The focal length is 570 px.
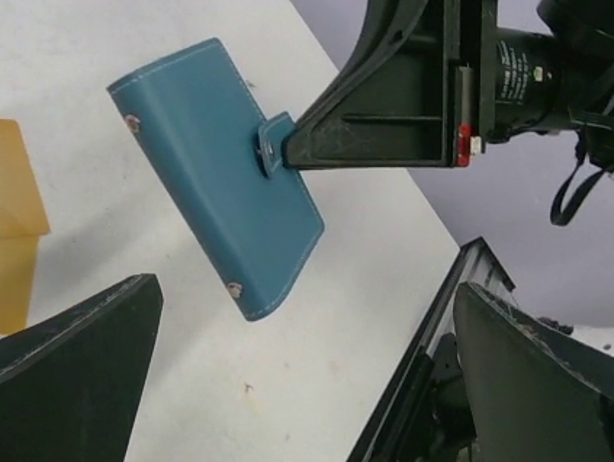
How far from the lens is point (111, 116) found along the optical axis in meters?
0.45

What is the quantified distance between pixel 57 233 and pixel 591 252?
2.174 feet

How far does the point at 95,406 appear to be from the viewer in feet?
0.36

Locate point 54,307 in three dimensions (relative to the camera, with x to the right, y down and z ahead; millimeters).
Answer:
(-157, 47, 358)

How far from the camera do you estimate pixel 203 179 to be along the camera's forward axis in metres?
0.21

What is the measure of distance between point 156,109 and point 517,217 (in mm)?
666

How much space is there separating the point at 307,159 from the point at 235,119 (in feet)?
0.14

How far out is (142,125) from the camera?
0.21m

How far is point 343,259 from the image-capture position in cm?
58.1

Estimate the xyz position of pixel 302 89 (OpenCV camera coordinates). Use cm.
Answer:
(-0.5, -16.3, 65.9)

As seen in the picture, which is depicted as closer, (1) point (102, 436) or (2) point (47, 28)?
(1) point (102, 436)

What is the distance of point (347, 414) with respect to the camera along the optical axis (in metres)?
0.49

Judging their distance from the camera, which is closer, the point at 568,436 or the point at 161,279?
the point at 568,436

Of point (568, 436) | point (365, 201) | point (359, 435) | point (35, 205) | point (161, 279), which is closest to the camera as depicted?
point (568, 436)

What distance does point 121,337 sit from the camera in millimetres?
124

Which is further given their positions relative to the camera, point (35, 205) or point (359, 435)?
point (359, 435)

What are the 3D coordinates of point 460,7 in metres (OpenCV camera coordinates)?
(0.076, -0.110, 0.278)

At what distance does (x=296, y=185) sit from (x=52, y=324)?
0.17m

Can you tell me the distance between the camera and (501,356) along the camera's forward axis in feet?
0.35

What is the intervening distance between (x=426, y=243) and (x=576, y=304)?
0.27m

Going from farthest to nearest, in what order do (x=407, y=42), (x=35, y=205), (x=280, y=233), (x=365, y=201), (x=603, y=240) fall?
(x=603, y=240) → (x=365, y=201) → (x=35, y=205) → (x=407, y=42) → (x=280, y=233)

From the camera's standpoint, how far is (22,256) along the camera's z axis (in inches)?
14.06

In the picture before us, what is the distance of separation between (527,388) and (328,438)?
403 mm
